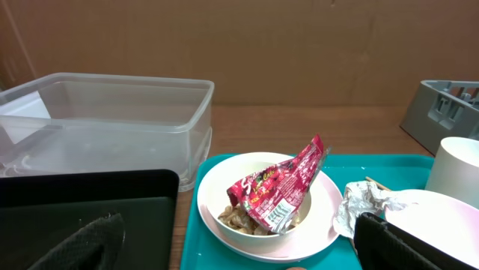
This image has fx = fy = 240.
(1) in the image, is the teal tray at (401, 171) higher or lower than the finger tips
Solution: Higher
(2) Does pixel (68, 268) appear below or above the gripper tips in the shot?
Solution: Below
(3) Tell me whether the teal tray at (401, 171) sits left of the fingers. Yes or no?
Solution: No
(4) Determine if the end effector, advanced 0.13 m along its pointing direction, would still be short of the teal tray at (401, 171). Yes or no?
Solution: Yes
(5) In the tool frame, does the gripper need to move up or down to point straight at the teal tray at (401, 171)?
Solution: Down
